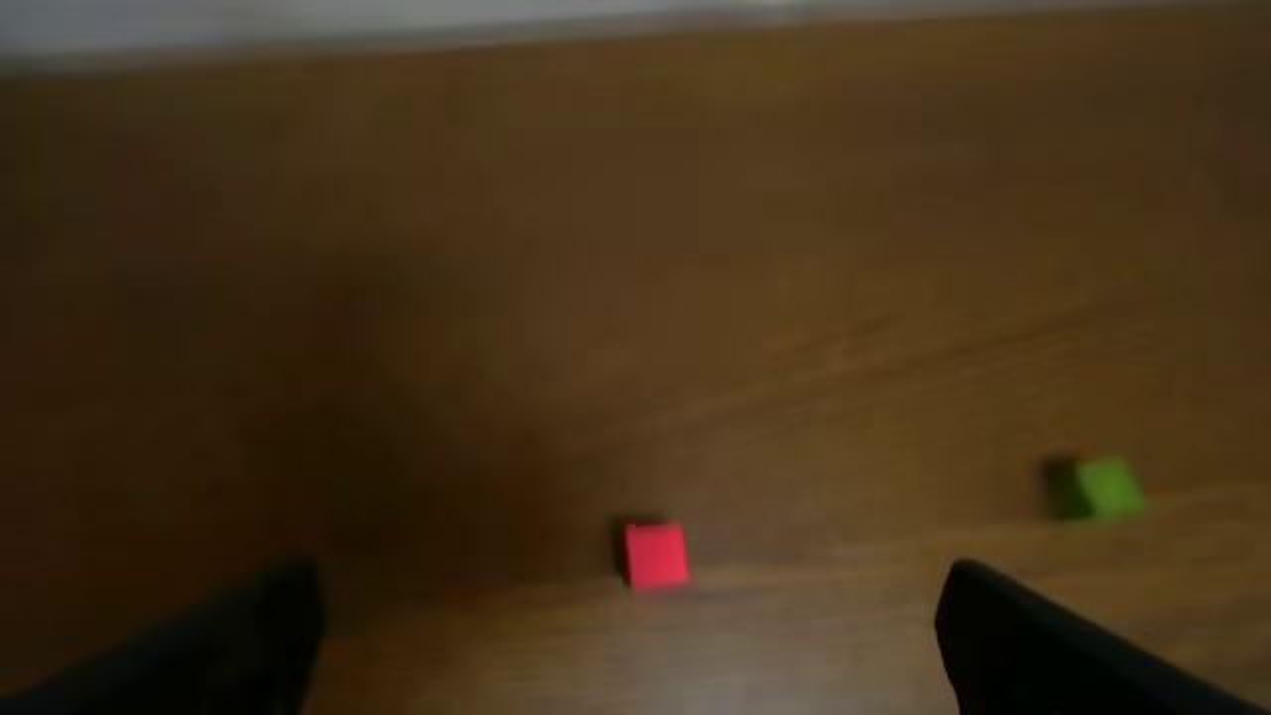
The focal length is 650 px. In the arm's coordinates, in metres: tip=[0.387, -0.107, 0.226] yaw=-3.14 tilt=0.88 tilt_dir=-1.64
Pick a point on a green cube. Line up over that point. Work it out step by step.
Green cube: pixel (1097, 493)
Spot straight below the gripper: (604, 626)
Gap right in the image: about 0.244 m
Gap up in the image: about 0.071 m
Image right, in the arm's axes = (cos(yaw), sin(yaw)) = (cos(-3.14), sin(-3.14)) = (-1.000, -0.002)
Image up, in the arm's axes = (-sin(yaw), cos(yaw)) = (0.002, -1.000)
Move = gap right * image right + gap up * image up = 0.244 * (-1.000, -0.002) + 0.071 * (0.002, -1.000) = (-0.244, -0.071) m
Target = tip + move = (0.387, -0.107) + (-0.244, -0.071) = (0.143, -0.178) m
Length of the move = sqrt((-0.244)^2 + (-0.071)^2) = 0.254 m
Already lined up (within 0.02 m)? 0.254 >= 0.02, so no
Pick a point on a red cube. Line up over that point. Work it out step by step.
Red cube: pixel (656, 539)
Spot straight below the gripper: (604, 626)
Gap right in the image: about 0.022 m
Gap up in the image: about 0.039 m
Image right, in the arm's axes = (cos(yaw), sin(yaw)) = (cos(-3.14), sin(-3.14)) = (-1.000, -0.002)
Image up, in the arm's axes = (-sin(yaw), cos(yaw)) = (0.002, -1.000)
Move = gap right * image right + gap up * image up = 0.022 * (-1.000, -0.002) + 0.039 * (0.002, -1.000) = (-0.022, -0.039) m
Target = tip + move = (0.387, -0.107) + (-0.022, -0.039) = (0.365, -0.146) m
Length of the move = sqrt((-0.022)^2 + (-0.039)^2) = 0.045 m
Already lined up (within 0.02 m)? 0.045 >= 0.02, so no
